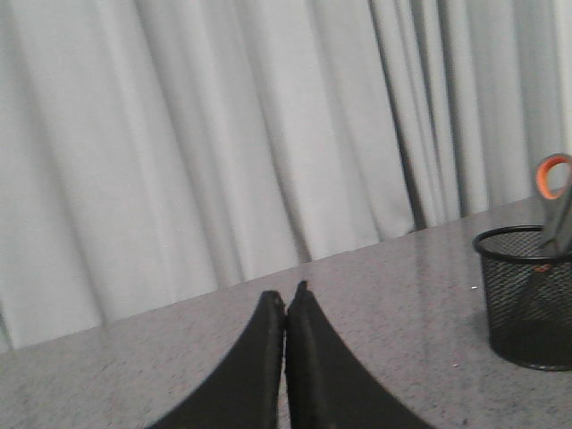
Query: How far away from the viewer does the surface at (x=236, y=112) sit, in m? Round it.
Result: Judging by eye, the surface at (x=236, y=112) is 0.61 m from the camera.
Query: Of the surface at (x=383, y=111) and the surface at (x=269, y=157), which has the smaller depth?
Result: Comparing the surface at (x=383, y=111) and the surface at (x=269, y=157), the smaller distance from the camera belongs to the surface at (x=269, y=157).
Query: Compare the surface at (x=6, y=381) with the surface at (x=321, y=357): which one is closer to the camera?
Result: The surface at (x=6, y=381) and the surface at (x=321, y=357) differ in depth, and the closer of them is the surface at (x=321, y=357).
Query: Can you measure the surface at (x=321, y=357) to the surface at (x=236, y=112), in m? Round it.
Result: The surface at (x=321, y=357) and the surface at (x=236, y=112) sit about 0.55 m from each other.
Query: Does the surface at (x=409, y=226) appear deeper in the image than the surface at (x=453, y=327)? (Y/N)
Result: Y.
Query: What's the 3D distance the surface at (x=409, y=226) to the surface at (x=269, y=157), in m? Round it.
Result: distance from the surface at (x=409, y=226) to the surface at (x=269, y=157) is roughly 0.31 m
